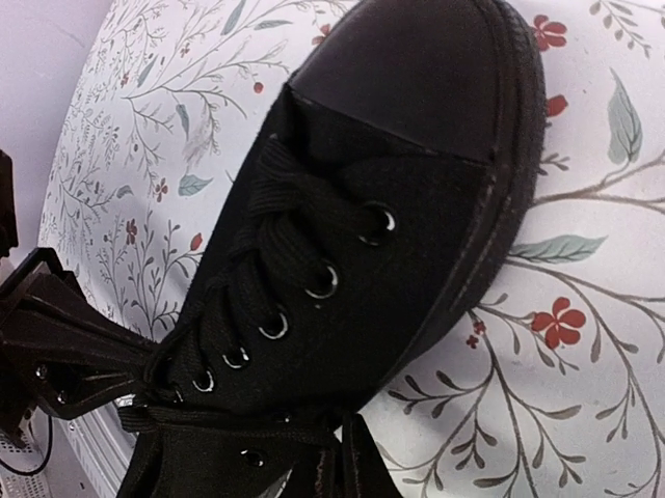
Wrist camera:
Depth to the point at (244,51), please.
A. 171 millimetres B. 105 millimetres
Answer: A
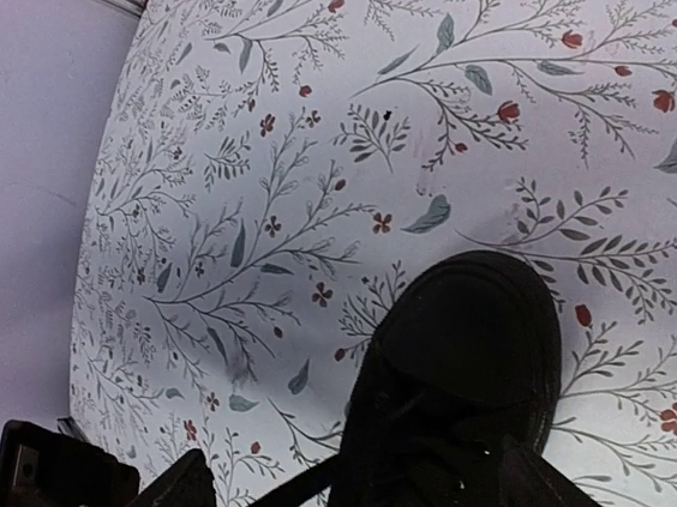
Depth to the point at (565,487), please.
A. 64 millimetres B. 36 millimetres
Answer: A
